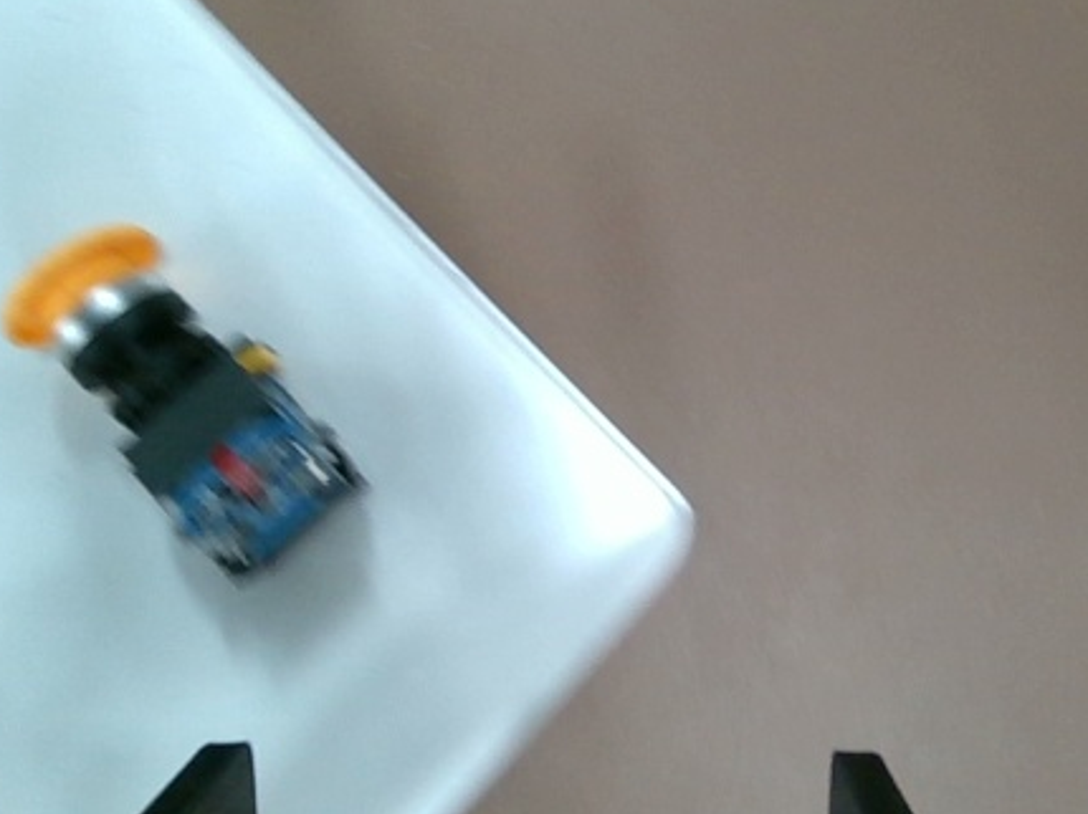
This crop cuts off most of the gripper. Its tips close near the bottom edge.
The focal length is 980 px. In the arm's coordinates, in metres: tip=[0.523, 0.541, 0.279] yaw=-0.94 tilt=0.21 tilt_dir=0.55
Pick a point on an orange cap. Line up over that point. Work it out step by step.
Orange cap: pixel (112, 251)
Spot straight below the gripper: (578, 607)
Offset right in the image ~ -0.106 m
Offset up in the image ~ 0.109 m
Image right, in the arm's axes = (cos(yaw), sin(yaw)) = (cos(-0.94), sin(-0.94)) = (0.590, -0.808)
Image up, in the arm's axes = (-sin(yaw), cos(yaw)) = (0.808, 0.590)
Move = offset right * image right + offset up * image up = -0.106 * (0.590, -0.808) + 0.109 * (0.808, 0.590) = (0.026, 0.150) m
Target = tip + move = (0.523, 0.541) + (0.026, 0.150) = (0.549, 0.691) m
Distance to move = sqrt(0.026**2 + 0.150**2) = 0.152 m
Already lined up (within 0.02 m)? 0.152 >= 0.02, so no
